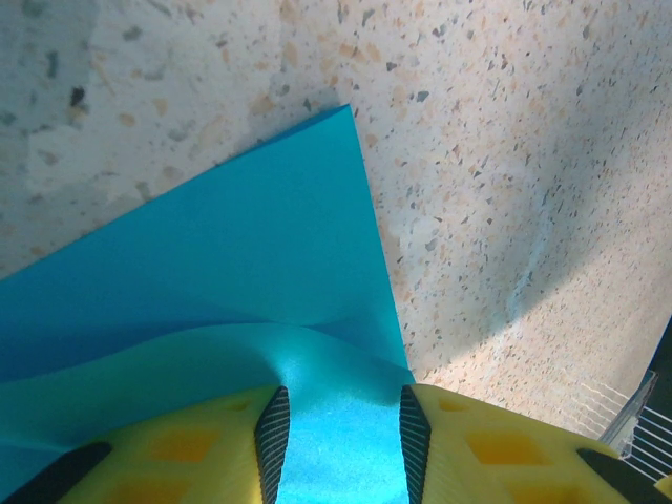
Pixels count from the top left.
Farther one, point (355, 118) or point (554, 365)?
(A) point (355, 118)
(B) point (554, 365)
(B) point (554, 365)
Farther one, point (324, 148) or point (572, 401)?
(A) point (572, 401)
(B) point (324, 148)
(A) point (572, 401)
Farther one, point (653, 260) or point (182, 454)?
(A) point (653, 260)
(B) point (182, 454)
(A) point (653, 260)
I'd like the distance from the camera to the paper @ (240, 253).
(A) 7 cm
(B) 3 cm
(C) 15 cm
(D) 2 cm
(A) 7 cm
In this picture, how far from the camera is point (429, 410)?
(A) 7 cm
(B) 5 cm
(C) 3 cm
(A) 7 cm
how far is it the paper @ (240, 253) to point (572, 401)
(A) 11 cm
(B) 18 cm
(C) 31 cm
(C) 31 cm
